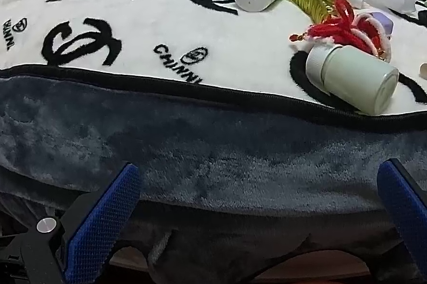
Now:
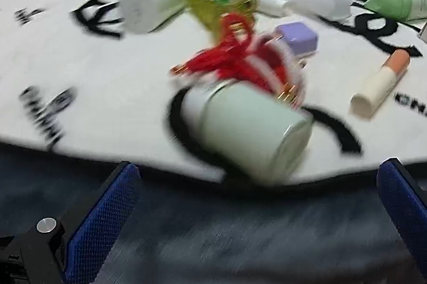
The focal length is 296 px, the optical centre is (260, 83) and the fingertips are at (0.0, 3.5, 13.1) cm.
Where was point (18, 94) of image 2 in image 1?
[151, 49]
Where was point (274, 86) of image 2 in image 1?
[372, 49]
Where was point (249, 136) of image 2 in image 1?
[358, 80]
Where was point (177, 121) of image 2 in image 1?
[299, 72]
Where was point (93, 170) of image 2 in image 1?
[239, 101]
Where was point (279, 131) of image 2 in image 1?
[380, 76]
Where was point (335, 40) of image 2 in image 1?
[405, 27]
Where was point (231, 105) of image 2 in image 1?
[345, 59]
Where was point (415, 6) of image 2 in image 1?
out of view
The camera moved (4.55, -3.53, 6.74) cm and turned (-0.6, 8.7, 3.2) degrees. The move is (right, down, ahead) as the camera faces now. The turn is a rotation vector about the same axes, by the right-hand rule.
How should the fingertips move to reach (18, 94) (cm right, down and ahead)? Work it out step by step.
In image 1: (151, 49)
Lens distortion: too large to triangulate
Depth ≈ 17.4 cm
Right of the camera ≈ -18.9 cm
Down from the camera ≈ 0.9 cm
Offset = (right, down, depth) − fingertips = (-18.9, 0.9, 17.4) − (0.0, 3.5, 13.1) = (-18.9, -2.6, 4.3) cm
If I closed now, would that point be between the fingertips? no
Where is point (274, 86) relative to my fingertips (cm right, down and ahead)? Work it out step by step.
In image 1: (372, 49)
Lens distortion: too large to triangulate
Depth ≈ 16.9 cm
Right of the camera = (x − centre x) × depth ÷ focal length = (274 − 260) × 16.9 ÷ 296 = 0.8 cm
Down from the camera = (y − centre y) × depth ÷ focal length = (86 − 83) × 16.9 ÷ 296 = 0.2 cm
Offset = (right, down, depth) − fingertips = (0.8, 0.2, 16.9) − (0.0, 3.5, 13.1) = (0.8, -3.3, 3.8) cm
If I closed now, would that point be between the fingertips? no
